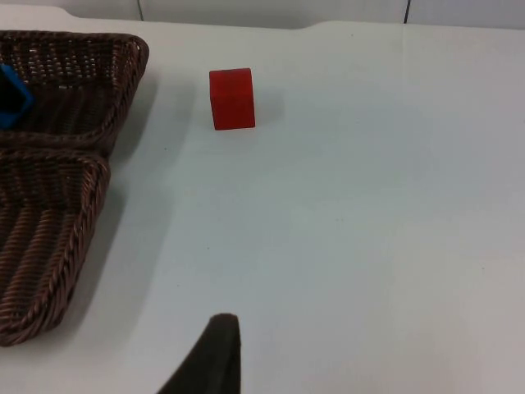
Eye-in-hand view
Give your best guess for how wide the red cube at (230, 85) is. [cm]
To fit around the red cube at (230, 85), the fingers should spread 4.6 cm.

Let me know the length of the red cube at (230, 85). [cm]
The span of the red cube at (230, 85) along its longest direction is 6.6 cm.

How far does the red cube at (230, 85) lie from the point of view of this shot (cm)?
The range from the camera to the red cube at (230, 85) is 55.9 cm.

What's the spatial distance between the red cube at (230, 85) and the basket at (52, 189) (cm)?
distance from the red cube at (230, 85) to the basket at (52, 189) is roughly 21.8 cm

distance from camera to the basket at (52, 189) (cm)?
The basket at (52, 189) lies at roughly 48.8 cm from the camera.

